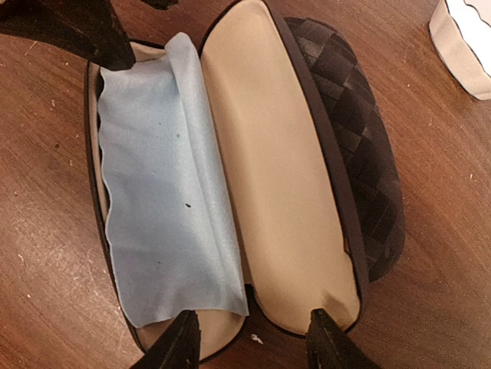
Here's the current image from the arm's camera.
Q: Gripper needs to go left or right to reach the light-blue cloth located at (171,234)?
A: Left.
Q: how far forward must the claw go to be level with the light-blue cloth located at (171,234)
A: 3 centimetres.
Q: How far vertically does the light-blue cloth located at (171,234) sit from the gripper's forward line, in the gripper's own frame?
A: Up: 2 centimetres.
